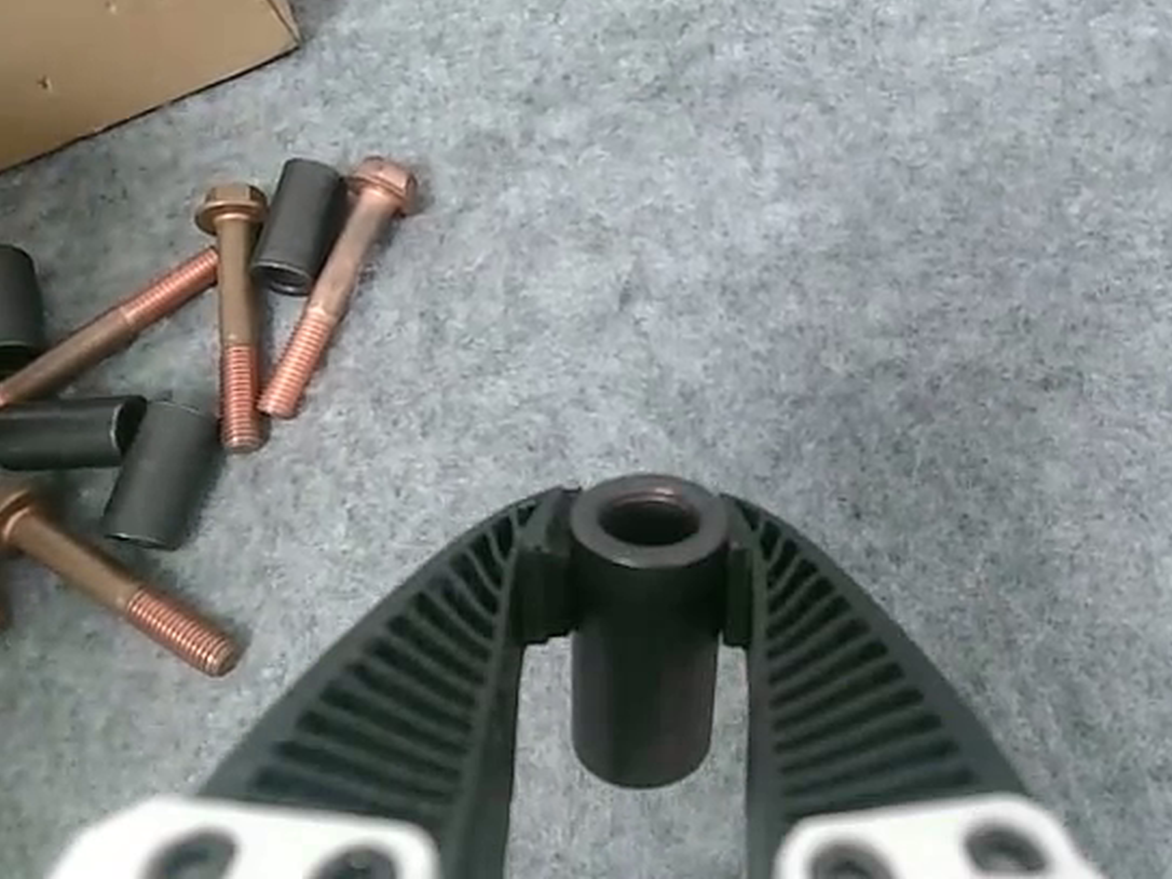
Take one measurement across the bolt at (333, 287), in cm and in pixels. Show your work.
Actual span ≈ 7.4 cm
Edge pixels: (270, 413), (395, 164)
Span in pixels = √((395 − 270)² + (413 − 164)²) = 279 px
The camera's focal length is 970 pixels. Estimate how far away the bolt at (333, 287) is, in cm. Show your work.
Depth = focal length × actual span ÷ span in pixels = 970 × 7.4 ÷ 279 = 25.7 cm
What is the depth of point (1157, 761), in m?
0.207
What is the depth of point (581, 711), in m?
0.132
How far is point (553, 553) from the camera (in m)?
0.117
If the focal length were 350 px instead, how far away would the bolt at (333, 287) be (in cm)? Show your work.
Depth = focal length × actual span ÷ span in pixels = 350 × 7.4 ÷ 279 = 9.3 cm
